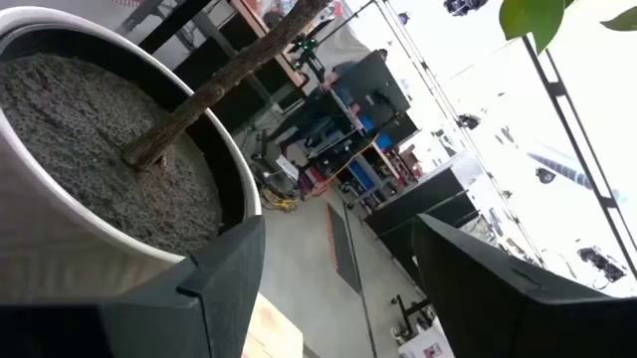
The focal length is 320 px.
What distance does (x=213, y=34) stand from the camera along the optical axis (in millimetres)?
2393

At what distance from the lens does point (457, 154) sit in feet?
11.640

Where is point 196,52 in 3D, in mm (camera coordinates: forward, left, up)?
(2291, 854, 890)

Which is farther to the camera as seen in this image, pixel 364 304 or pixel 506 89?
pixel 364 304

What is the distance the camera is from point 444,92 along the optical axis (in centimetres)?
334.0

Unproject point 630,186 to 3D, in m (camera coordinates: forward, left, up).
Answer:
(2.237, -2.186, -0.063)

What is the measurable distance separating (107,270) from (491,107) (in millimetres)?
3697

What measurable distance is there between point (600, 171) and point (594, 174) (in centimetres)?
4.3

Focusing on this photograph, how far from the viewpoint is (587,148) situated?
91.60 inches

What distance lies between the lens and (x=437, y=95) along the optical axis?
3.299m

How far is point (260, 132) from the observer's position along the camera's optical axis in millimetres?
3372

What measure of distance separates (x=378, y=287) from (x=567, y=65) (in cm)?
302.7

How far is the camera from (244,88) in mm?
2354

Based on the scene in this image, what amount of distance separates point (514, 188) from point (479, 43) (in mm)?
1596

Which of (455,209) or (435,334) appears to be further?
(455,209)

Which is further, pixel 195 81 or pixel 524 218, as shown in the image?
pixel 524 218

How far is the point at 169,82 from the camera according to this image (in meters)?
0.185
